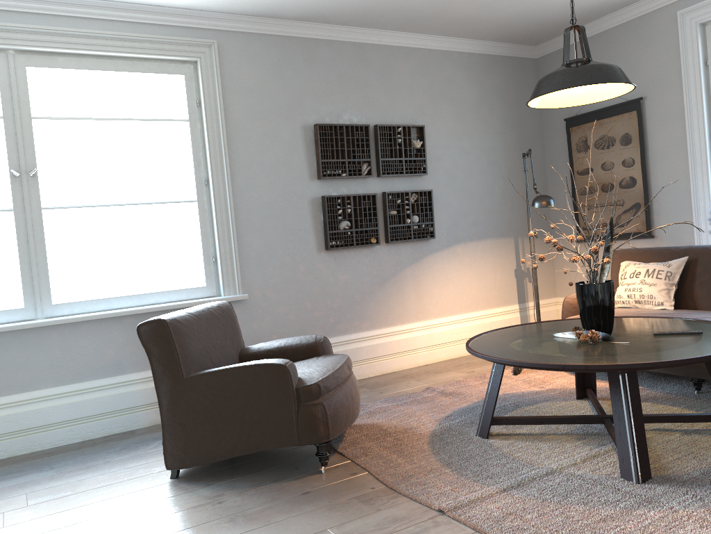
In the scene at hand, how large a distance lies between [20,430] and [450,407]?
257cm

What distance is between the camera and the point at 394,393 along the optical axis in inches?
167

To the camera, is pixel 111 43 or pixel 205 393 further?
pixel 111 43

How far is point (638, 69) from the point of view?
499cm

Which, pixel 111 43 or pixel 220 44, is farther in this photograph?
pixel 220 44

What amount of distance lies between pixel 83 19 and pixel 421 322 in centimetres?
330

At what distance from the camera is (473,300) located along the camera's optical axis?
5.45 m

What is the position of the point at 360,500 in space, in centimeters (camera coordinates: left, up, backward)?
(-2, -98, -255)

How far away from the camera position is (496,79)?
5.64 metres

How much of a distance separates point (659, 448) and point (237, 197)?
3.03 meters

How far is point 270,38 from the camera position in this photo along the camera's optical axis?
14.9ft

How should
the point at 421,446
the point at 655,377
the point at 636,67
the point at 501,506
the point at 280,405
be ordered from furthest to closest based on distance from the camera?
the point at 636,67, the point at 655,377, the point at 421,446, the point at 280,405, the point at 501,506

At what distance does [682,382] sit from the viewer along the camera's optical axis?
12.6 ft

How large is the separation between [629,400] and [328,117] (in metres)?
3.11

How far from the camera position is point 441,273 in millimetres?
5276

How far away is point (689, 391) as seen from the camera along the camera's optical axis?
11.8 feet

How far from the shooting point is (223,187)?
4.32 meters

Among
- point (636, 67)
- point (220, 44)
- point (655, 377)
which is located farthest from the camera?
point (636, 67)

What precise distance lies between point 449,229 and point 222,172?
205cm

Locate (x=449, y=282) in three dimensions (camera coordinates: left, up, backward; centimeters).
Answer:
(-81, -17, -532)

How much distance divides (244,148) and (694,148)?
3.35 meters

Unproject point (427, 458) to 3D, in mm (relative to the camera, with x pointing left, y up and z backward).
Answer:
(-341, -927, -2924)

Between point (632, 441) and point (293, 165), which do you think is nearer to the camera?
point (632, 441)
